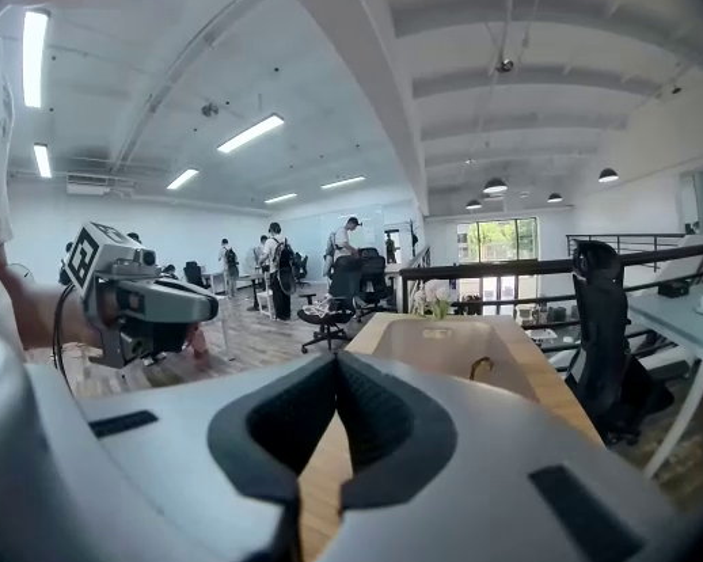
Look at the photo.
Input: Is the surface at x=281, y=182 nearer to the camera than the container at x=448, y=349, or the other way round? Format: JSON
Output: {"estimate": "container at x=448, y=349"}
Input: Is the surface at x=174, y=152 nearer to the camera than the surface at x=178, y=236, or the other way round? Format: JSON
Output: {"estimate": "surface at x=174, y=152"}
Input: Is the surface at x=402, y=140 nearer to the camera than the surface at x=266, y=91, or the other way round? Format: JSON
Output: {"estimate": "surface at x=402, y=140"}
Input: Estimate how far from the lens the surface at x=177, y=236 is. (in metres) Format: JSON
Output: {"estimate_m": 4.28}
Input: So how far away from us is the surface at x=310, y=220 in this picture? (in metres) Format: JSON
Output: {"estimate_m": 5.80}
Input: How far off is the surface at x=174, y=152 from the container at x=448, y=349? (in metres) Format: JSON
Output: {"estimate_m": 5.55}
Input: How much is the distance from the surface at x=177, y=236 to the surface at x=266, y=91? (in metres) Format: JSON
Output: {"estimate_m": 4.38}
